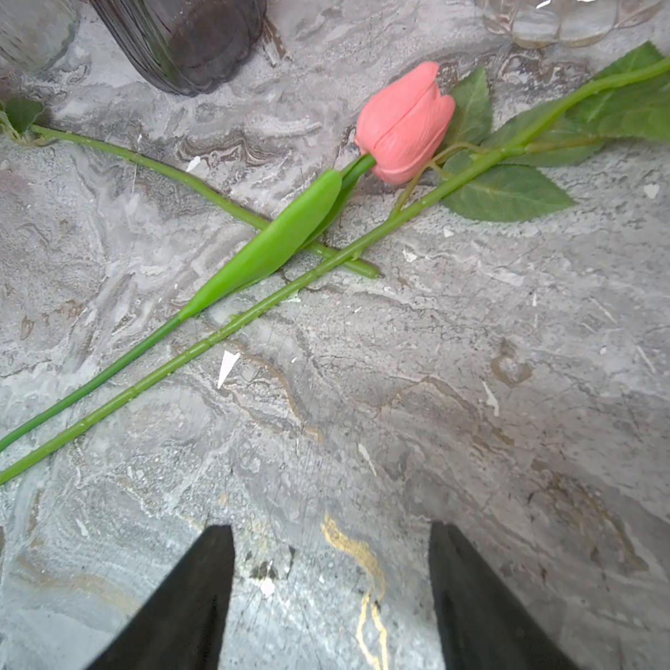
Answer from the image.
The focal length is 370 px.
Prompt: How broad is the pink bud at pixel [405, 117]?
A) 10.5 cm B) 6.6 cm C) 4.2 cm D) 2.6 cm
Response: C)

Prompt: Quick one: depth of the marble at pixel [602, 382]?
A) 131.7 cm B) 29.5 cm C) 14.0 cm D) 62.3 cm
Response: C)

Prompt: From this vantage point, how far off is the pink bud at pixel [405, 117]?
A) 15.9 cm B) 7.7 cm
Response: A)

